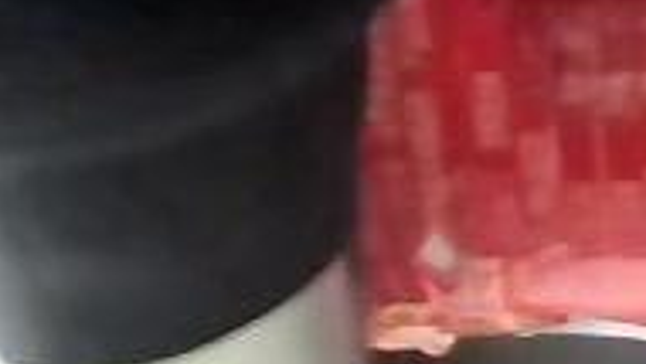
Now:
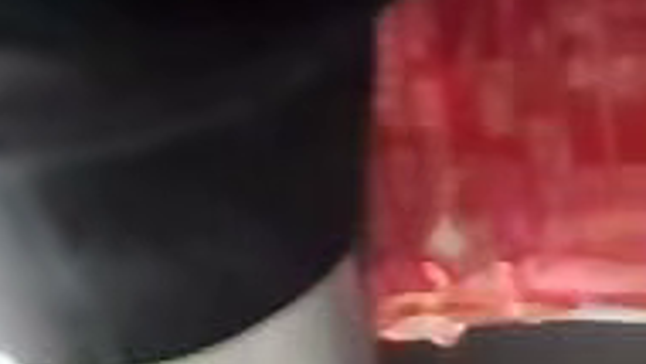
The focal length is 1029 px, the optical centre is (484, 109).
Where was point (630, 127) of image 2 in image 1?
moved
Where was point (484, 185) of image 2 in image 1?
moved
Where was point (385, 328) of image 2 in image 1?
on the gripper
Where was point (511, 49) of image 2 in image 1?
moved
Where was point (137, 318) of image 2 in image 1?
on the gripper
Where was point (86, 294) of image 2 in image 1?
on the gripper
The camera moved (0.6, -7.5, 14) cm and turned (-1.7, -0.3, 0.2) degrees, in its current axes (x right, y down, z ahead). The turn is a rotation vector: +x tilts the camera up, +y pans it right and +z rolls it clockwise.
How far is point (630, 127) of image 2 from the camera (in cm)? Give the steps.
In image 1: it moved, so can't triangulate
Estimated depth ~ 8.3 cm
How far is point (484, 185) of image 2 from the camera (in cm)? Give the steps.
In image 1: it moved, so can't triangulate
Estimated depth ~ 8.8 cm
